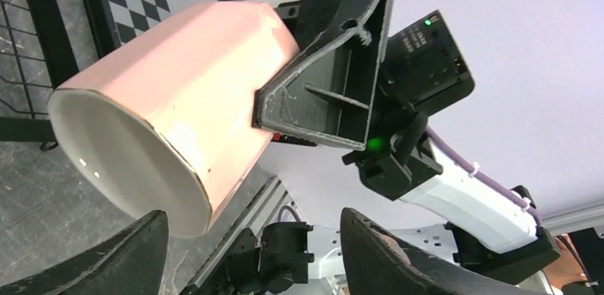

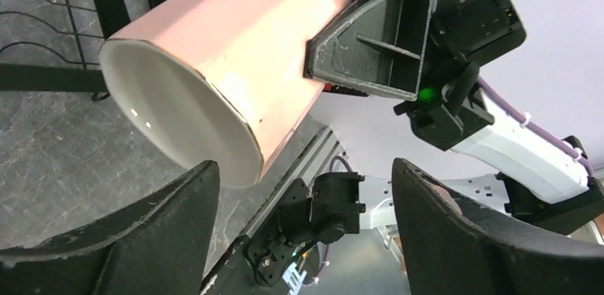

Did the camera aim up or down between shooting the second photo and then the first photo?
Up
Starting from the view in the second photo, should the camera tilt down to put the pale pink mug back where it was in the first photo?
No
